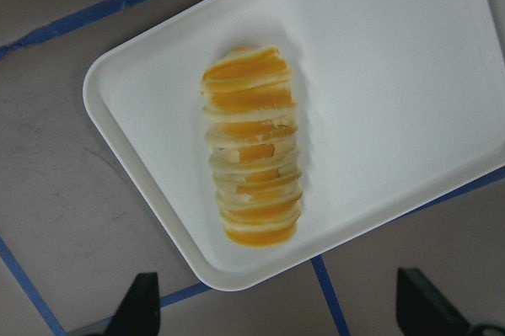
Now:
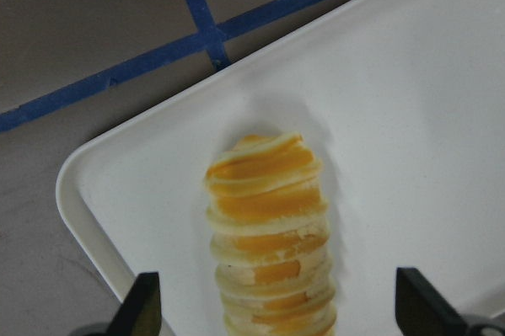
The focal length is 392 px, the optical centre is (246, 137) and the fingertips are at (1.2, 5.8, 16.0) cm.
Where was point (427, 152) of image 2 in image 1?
[379, 68]
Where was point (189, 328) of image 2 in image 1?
[187, 208]
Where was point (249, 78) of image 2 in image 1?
[238, 2]
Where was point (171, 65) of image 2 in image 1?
out of view
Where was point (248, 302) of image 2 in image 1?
[234, 177]
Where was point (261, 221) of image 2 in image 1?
[245, 111]
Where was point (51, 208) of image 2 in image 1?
[77, 108]
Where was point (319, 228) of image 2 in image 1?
[289, 121]
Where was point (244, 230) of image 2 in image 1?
[232, 118]
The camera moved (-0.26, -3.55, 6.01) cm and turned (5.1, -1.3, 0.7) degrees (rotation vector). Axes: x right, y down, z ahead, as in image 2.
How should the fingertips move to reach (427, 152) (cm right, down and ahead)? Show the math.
In image 1: (379, 68)
Lens distortion: small
Without the rotation = (379, 68) rotated by (-5.1, 1.3, -0.7) degrees = (387, 101)
Parallax in y = 101 - 152 = -51 px
Pixels from centre = 101 - 137 = -36 px
Depth = (focal length × move down - pixels from centre × move ahead) / parallax = (392 × (-3.55) - (-36) × 6.01) / (-51) = (-1391.6 - (-216.36)) / (-51) = -1175.24 / (-51) = 23.0 cm
Right of the camera = (x - centre x) × depth / focal length = (427 - 246) × 23.0 / 392 = 10.6 cm
Down from the camera = (y - centre y) × depth / focal length = (152 - 137) × 23.0 / 392 = 0.9 cm
From the fingertips = (right, down, depth) - fingertips = (10.6, 0.9, 23.0) - (1.2, 5.8, 16.0) = (9.4, -4.9, 7.0) cm
Between the fingers? no
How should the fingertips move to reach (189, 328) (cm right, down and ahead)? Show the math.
In image 1: (187, 208)
Lens distortion: small
Without the rotation = (187, 208) rotated by (-5.1, 1.3, -0.7) degrees = (196, 245)
Parallax in y = 245 - 328 = -83 px
Pixels from centre = 245 - 137 = 108 px
Depth = (focal length × move down - pixels from centre × move ahead) / parallax = (392 × (-3.55) - 108 × 6.01) / (-83) = (-1391.6 - 649.08) / (-83) = -2040.68 / (-83) = 24.6 cm
Right of the camera = (x - centre x) × depth / focal length = (189 - 246) × 24.6 / 392 = -3.6 cm
Down from the camera = (y - centre y) × depth / focal length = (328 - 137) × 24.6 / 392 = 12.0 cm
From the fingertips = (right, down, depth) - fingertips = (-3.6, 12.0, 24.6) - (1.2, 5.8, 16.0) = (-4.8, 6.2, 8.6) cm
Between the fingers? no
